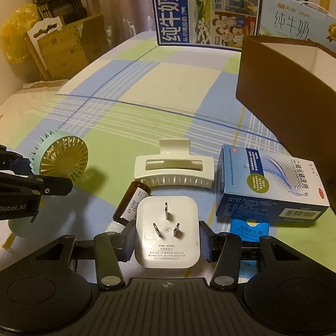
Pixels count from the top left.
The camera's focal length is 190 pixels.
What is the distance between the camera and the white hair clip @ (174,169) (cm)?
Maybe 20.1 centimeters.
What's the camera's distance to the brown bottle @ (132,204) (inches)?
It's about 7.1 inches away.
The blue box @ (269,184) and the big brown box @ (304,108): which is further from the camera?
That would be the big brown box.
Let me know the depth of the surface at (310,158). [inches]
The depth is 7.9 inches.
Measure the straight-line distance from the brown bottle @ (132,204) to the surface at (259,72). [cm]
Around 24.3 centimeters, point to point.
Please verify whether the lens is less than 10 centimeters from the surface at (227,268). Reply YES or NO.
YES
